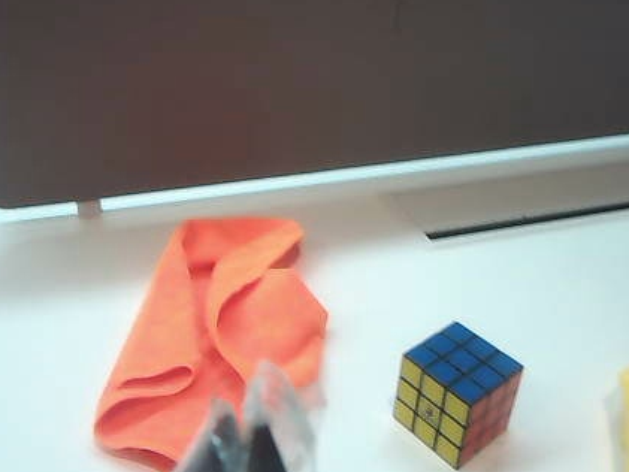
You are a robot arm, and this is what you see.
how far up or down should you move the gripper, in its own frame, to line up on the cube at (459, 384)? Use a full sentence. The gripper's vertical error to the cube at (459, 384), expressed in its own frame, is 24.7 centimetres down.
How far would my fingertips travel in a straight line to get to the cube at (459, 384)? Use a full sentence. From the fingertips, the distance to the cube at (459, 384) comes to 36.6 centimetres.
